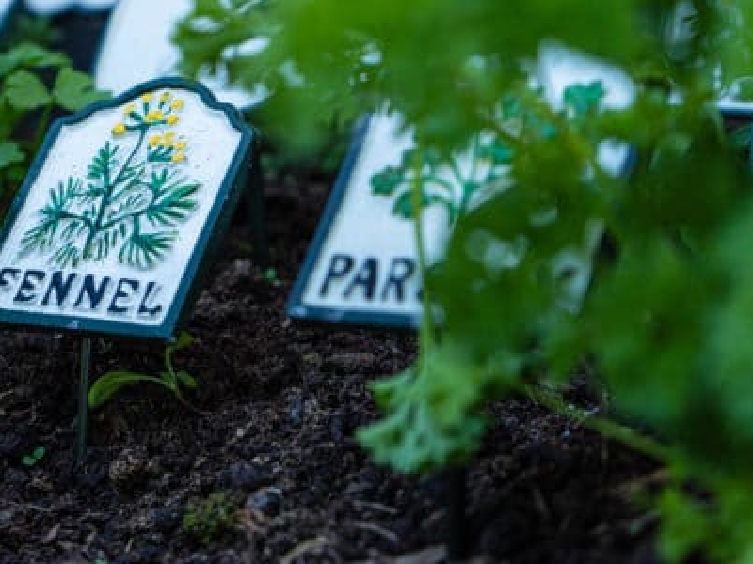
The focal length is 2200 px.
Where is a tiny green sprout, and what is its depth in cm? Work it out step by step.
Position in the image: (132, 376)
Opposite edges: (87, 397), (191, 344)
Apparent span = sqrt((191 - 87)^2 + (397 - 344)^2) = 117 px
True span: about 3.7 cm
Distance = focal length * true span / apparent span = 2200 * 3.7 / 117 = 69.6 cm
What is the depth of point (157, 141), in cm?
68.8
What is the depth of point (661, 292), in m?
0.52
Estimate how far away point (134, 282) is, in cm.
65.4
